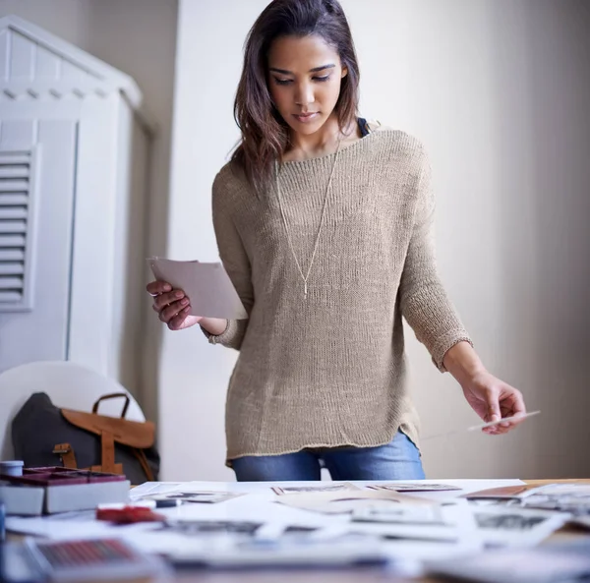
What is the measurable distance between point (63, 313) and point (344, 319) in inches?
40.5

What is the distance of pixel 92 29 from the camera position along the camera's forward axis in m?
2.35

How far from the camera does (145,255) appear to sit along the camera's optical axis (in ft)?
7.43

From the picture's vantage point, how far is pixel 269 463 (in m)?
1.14

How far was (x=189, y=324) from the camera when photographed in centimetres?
122

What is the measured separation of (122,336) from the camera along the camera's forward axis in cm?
206

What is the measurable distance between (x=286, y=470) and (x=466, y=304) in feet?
3.33

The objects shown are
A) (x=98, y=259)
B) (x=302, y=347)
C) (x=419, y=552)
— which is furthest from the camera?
(x=98, y=259)

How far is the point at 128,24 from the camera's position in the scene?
7.68 feet

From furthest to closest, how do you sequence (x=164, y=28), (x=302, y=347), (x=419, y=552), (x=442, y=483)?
1. (x=164, y=28)
2. (x=302, y=347)
3. (x=442, y=483)
4. (x=419, y=552)

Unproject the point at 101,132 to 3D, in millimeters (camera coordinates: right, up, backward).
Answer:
(-532, 439, -1971)

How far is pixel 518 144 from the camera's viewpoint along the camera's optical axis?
2021 mm

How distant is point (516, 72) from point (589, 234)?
1.66 ft

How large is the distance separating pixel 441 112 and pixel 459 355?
3.75ft

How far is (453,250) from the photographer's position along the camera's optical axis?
2.00 metres

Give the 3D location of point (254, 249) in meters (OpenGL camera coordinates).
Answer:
(-0.07, 0.08, -1.27)

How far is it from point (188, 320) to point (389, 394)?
0.36m

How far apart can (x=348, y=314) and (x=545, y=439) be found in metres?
1.02

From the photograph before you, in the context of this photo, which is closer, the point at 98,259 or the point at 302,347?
the point at 302,347

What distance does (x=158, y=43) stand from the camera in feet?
7.61

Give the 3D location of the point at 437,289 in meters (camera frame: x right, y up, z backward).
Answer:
(0.24, 0.00, -1.19)

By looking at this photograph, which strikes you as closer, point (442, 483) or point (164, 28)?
point (442, 483)

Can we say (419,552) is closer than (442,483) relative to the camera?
Yes
